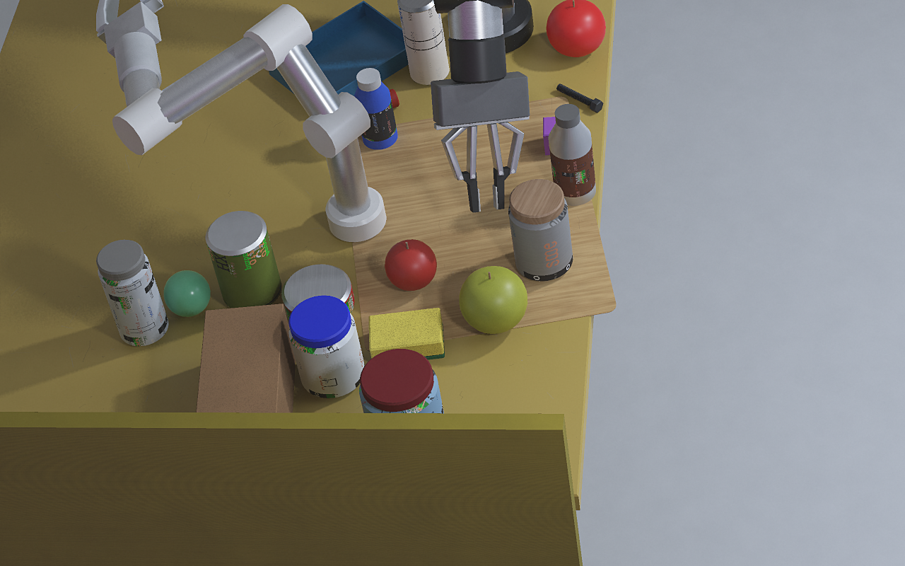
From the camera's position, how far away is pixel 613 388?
3.194 meters

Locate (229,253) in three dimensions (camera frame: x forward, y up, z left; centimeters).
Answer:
(242.3, 3.5, 26.3)

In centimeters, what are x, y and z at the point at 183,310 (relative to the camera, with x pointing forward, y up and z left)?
(247.8, -3.4, 32.5)

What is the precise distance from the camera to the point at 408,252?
2457 millimetres

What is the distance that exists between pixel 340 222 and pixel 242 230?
0.149 meters

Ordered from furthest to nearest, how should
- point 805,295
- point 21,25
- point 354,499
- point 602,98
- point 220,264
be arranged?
point 805,295
point 21,25
point 602,98
point 220,264
point 354,499

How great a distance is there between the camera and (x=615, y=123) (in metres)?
3.598

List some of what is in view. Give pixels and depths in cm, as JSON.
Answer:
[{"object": "ball", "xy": [187, 293], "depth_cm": 246.9}, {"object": "jar", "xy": [326, 347], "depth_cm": 232.6}]

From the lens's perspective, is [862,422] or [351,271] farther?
[862,422]

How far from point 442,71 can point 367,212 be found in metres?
0.285

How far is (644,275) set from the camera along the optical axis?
3.347 meters

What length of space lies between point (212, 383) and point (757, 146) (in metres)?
1.482

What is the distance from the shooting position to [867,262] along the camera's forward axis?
330.9 cm

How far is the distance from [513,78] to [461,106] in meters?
0.070

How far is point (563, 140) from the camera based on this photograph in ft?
8.161

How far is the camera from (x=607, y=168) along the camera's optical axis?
3525 mm

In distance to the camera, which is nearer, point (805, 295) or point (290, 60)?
point (290, 60)

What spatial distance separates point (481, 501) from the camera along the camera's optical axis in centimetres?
209.4
